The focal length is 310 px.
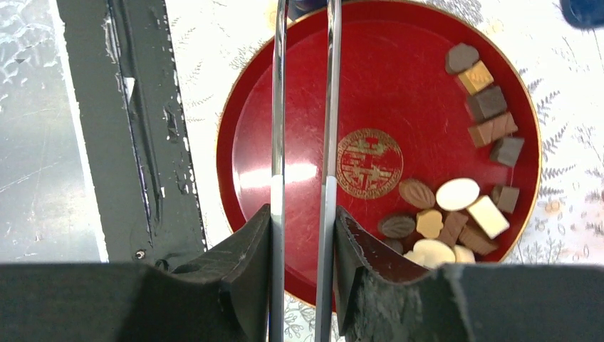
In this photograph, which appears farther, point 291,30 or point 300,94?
point 300,94

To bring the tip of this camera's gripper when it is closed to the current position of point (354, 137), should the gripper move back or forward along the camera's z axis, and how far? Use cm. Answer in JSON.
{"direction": "forward", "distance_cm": 16.0}

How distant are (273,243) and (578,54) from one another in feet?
1.13

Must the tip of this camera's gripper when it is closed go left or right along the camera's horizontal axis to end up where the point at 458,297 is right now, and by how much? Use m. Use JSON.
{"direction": "right", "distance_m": 0.019}

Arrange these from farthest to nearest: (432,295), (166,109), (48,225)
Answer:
(48,225) → (166,109) → (432,295)

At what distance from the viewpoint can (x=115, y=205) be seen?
0.34m

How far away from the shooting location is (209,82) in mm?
325

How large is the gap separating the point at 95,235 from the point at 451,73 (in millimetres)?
417

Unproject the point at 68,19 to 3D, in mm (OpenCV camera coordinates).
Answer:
(-258, -169, 332)

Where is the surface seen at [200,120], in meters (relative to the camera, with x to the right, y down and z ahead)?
(-0.112, -0.058, 0.329)

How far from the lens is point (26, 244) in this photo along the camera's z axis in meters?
0.36

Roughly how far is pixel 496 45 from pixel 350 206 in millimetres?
210

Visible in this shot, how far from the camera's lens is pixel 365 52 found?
30.2 centimetres

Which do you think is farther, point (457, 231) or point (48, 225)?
point (48, 225)

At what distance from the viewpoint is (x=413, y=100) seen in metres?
0.30

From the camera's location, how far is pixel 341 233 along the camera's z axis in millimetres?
110

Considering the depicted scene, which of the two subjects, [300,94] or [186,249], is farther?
[186,249]

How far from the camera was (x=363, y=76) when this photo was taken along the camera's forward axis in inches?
11.97

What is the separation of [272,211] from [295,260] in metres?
0.22

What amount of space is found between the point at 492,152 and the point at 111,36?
0.41m

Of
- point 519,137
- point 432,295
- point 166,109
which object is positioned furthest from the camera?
point 166,109

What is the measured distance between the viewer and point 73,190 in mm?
348

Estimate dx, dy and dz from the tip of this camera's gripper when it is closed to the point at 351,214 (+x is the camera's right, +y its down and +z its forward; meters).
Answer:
(0.048, 0.022, 0.166)

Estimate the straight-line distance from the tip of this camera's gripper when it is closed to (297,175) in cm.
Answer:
17.1

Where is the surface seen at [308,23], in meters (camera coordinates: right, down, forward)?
(0.004, -0.143, 0.289)

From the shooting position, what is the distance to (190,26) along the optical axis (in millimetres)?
322
